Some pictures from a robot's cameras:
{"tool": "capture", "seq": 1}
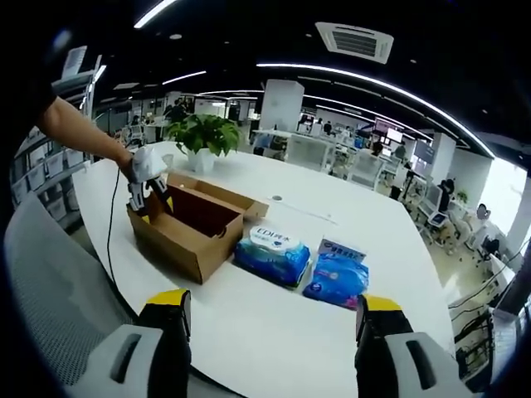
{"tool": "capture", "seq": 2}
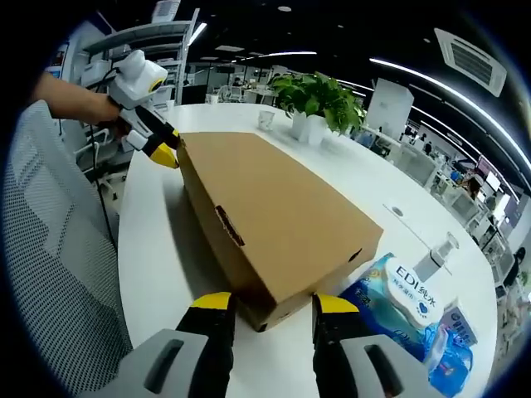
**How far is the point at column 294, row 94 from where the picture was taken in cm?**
Roughly 54.0 centimetres from the viewpoint.

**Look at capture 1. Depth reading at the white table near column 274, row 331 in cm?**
I'd say 24.9 centimetres.

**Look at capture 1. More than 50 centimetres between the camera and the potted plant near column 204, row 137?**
Yes.

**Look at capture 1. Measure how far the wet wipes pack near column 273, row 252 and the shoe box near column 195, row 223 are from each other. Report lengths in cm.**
Just about 25.6 centimetres.

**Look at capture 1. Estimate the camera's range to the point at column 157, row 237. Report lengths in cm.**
I'd estimate 30.6 centimetres.

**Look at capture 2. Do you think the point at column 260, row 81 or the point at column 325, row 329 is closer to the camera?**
The point at column 325, row 329 is closer.

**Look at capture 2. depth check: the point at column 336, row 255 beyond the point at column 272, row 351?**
No.

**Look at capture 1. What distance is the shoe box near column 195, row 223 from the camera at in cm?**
Depth: 45.6 centimetres.

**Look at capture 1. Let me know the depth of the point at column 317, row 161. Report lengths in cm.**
Maybe 194.6 centimetres.

